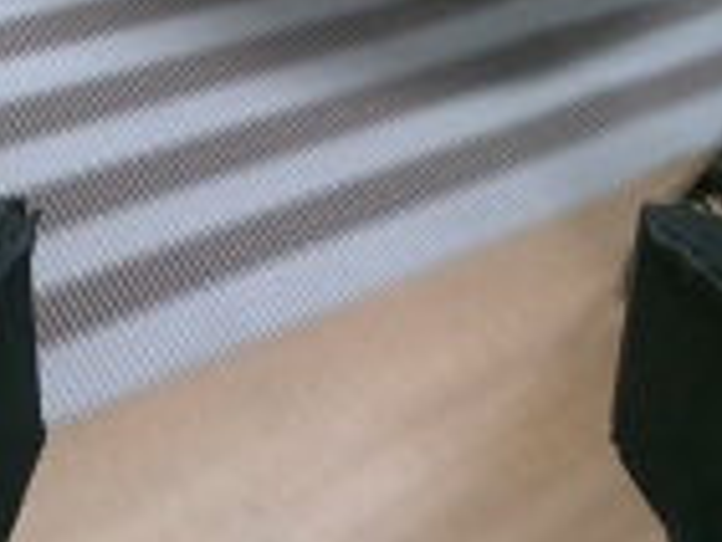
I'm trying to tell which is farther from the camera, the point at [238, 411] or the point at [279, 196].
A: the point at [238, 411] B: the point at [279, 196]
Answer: B
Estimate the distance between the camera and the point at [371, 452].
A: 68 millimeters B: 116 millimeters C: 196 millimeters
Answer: C
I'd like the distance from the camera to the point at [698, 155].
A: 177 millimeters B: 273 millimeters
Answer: B
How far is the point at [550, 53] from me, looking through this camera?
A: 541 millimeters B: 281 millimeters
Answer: B
